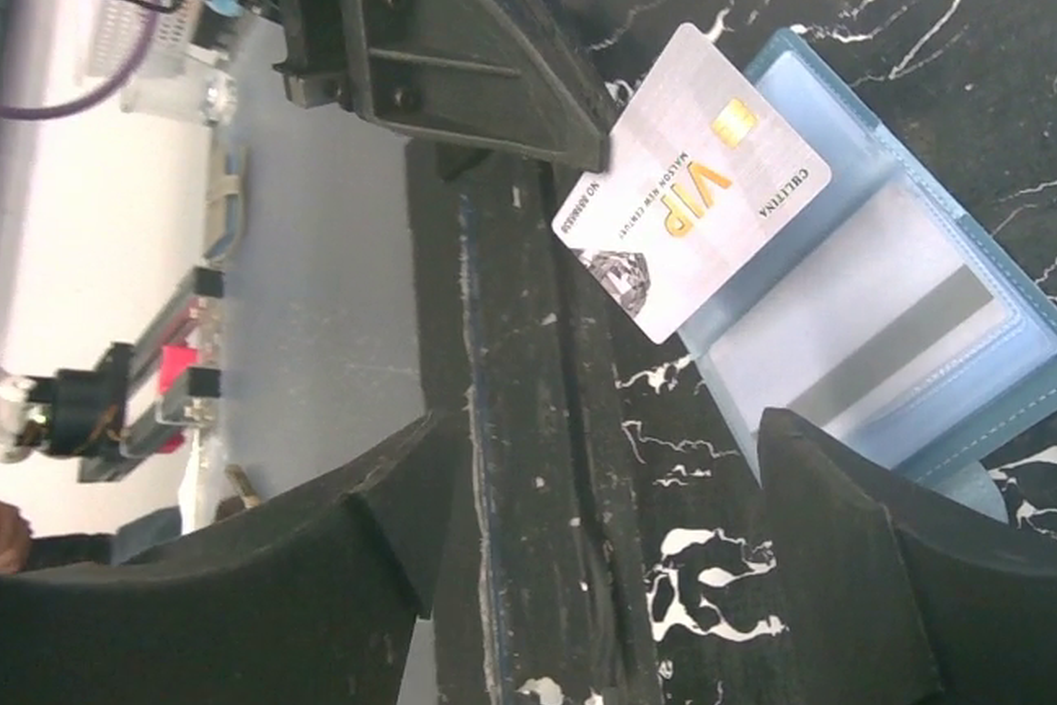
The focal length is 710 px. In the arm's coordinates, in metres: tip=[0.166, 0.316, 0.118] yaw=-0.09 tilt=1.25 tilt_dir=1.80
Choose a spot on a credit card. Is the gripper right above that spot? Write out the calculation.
Credit card: pixel (667, 177)
Spot straight below the gripper: (844, 448)
Offset right in the picture ≈ -0.011 m
Offset up in the picture ≈ 0.072 m
Picture right, in the arm's axes = (cos(yaw), sin(yaw)) = (cos(-0.09), sin(-0.09)) = (0.996, -0.090)
Picture up, in the arm's axes = (-sin(yaw), cos(yaw)) = (0.090, 0.996)
Move = offset right × picture right + offset up × picture up = -0.011 × (0.996, -0.090) + 0.072 × (0.090, 0.996) = (-0.004, 0.073) m
New position = tip + move = (0.166, 0.316) + (-0.004, 0.073) = (0.162, 0.389) m
Distance to move = √((-0.004)² + 0.073²) = 0.073 m
Lined up (within 0.02 m)? 0.073 ≥ 0.02, so no
